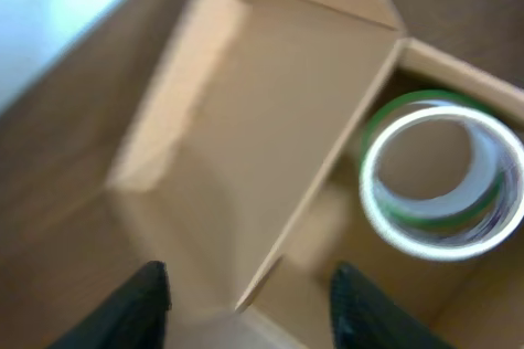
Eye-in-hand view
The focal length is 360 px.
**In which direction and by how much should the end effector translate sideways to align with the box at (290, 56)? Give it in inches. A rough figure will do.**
1 inch to the right, roughly.

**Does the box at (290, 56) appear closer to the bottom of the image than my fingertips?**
No.

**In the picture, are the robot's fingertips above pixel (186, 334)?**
Yes.

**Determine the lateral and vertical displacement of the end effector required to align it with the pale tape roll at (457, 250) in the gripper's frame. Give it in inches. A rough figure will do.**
Move the gripper 5 inches to the right and 3 inches down.

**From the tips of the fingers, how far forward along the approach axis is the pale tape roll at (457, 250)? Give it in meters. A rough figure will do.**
About 0.10 meters, forward only.

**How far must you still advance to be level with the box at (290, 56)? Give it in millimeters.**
Approximately 191 millimeters.

